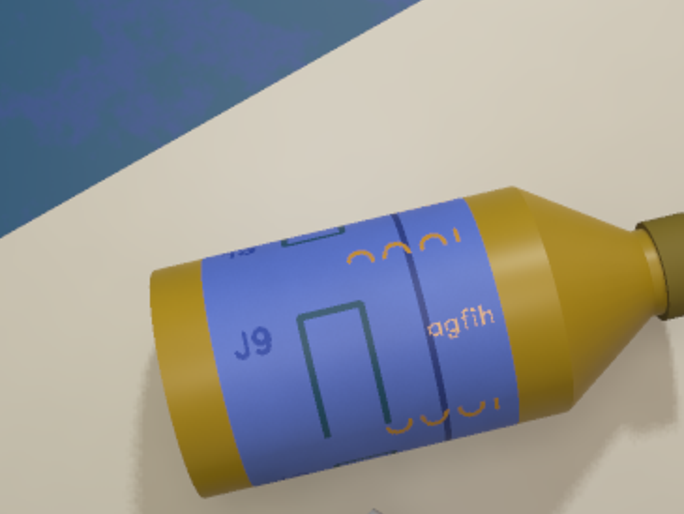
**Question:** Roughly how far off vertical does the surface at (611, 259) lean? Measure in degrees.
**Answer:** approximately 52°

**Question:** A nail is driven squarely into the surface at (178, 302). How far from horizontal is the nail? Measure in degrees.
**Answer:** approximately 51°

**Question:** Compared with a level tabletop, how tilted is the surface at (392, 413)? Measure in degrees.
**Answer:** approximately 39°

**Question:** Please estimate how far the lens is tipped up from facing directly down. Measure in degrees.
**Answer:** approximately 4°

